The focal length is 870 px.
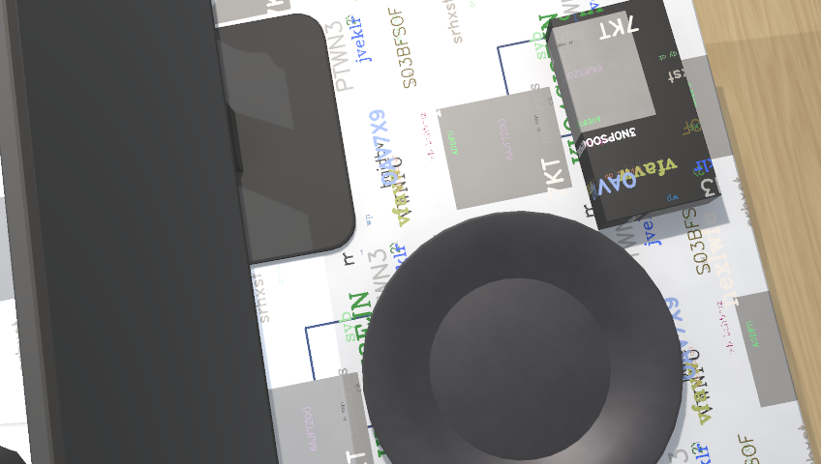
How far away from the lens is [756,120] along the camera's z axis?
1507 millimetres

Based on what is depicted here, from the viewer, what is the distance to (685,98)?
72.8 cm

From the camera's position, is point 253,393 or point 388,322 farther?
point 388,322

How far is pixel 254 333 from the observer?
647 mm

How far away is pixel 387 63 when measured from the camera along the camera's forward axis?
78.8 centimetres

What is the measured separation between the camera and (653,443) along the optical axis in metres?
0.708

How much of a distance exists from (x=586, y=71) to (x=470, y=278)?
0.202 meters

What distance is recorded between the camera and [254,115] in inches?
30.53

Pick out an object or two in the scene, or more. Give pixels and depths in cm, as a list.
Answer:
- box (630,112): 72.8 cm

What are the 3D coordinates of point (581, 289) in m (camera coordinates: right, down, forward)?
(0.146, 0.049, 0.742)

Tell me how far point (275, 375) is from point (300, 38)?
11.87 inches

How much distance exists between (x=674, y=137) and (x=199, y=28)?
0.391 meters

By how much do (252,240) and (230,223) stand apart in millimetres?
124

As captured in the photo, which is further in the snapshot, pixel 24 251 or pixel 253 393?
pixel 253 393

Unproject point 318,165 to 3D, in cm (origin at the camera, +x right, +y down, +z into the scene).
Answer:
(-8.1, -5.8, 76.6)

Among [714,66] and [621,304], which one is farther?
[714,66]

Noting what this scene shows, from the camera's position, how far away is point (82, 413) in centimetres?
32.8

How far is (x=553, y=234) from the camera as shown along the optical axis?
0.740m
